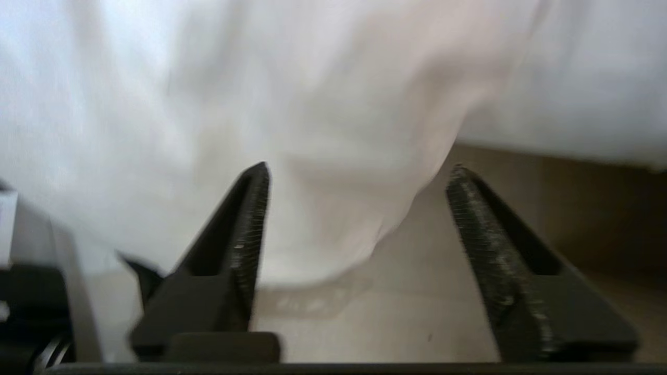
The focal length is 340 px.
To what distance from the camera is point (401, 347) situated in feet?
2.307

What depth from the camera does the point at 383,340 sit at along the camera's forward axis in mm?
704

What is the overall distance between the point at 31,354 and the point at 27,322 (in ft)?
0.184

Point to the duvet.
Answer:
[323,104]

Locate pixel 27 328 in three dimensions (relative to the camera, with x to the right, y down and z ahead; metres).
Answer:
(-0.450, 0.204, 0.490)

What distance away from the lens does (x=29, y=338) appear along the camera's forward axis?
496mm

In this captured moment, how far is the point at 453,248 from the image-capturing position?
703 millimetres

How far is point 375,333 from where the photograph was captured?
2.310 ft

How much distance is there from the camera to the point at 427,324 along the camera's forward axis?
703mm

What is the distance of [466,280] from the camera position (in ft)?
2.308

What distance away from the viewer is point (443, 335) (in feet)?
2.301

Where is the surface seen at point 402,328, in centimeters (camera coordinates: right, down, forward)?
(14.2, 29.2, 70.4)

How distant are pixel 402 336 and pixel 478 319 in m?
0.165
